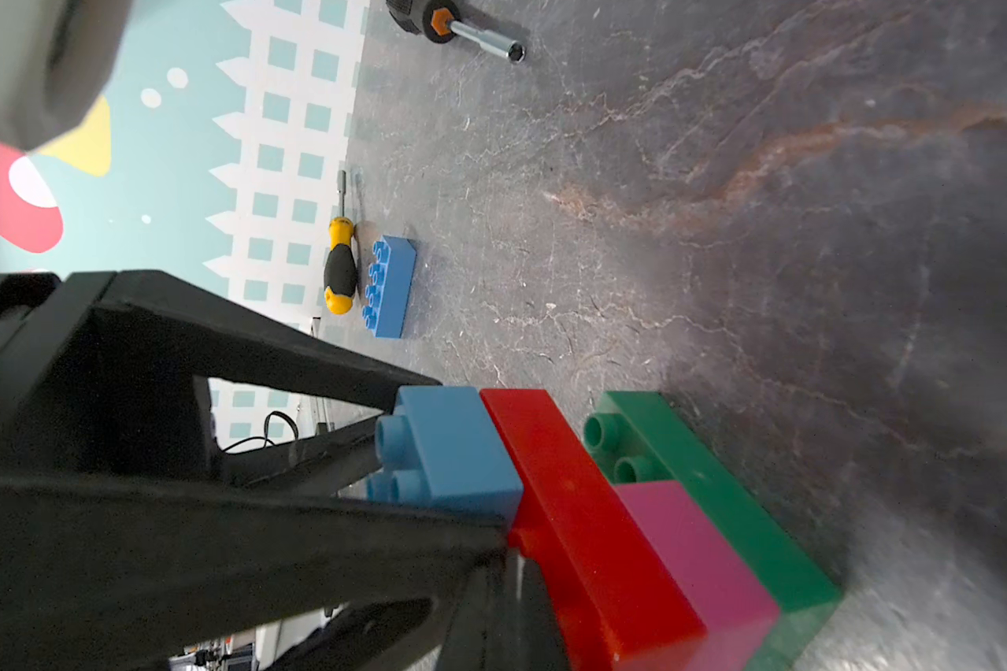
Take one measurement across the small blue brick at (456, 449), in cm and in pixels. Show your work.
True size ~ 2.9 cm
Edges: (375, 435), (511, 459)
Size in pixels = sqrt((511 - 375)**2 + (459 - 435)**2) = 138 px
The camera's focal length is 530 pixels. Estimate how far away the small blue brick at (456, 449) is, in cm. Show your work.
Depth = focal length * true size / size in pixels = 530 * 2.9 / 138 = 11.1 cm
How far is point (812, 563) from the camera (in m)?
0.111
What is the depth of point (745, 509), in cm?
11.9
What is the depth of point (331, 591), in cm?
8.6
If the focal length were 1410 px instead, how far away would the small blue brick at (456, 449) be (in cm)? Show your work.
Depth = focal length * true size / size in pixels = 1410 * 2.9 / 138 = 29.6 cm
